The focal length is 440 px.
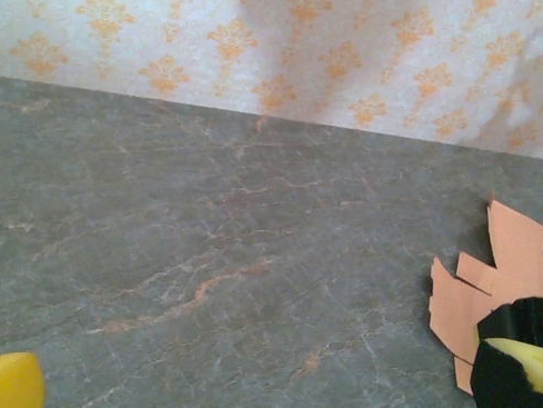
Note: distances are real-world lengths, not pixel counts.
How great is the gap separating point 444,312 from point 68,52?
50.0cm

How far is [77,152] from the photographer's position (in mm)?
449

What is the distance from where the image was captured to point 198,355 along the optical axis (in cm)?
34.9

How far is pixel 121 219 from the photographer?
1.348ft

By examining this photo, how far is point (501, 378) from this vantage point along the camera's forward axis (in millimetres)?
89

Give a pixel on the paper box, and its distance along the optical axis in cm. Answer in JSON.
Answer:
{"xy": [505, 277], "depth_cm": 52.6}

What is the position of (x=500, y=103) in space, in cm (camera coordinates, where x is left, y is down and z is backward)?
(-34.1, -14.9, -66.4)

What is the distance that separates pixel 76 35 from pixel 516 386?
0.519 meters

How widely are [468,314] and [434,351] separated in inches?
2.80

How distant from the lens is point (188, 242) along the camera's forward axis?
0.418 metres

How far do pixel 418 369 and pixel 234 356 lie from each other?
0.173 meters

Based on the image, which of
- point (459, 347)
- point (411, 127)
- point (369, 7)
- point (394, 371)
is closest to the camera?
point (394, 371)

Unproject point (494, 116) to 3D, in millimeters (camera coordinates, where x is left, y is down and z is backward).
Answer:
(-341, -134, -681)

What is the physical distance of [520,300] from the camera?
0.365 m

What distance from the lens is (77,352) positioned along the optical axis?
319 mm

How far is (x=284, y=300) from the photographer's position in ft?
1.344

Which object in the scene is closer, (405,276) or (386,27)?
(405,276)

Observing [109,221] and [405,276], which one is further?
[405,276]
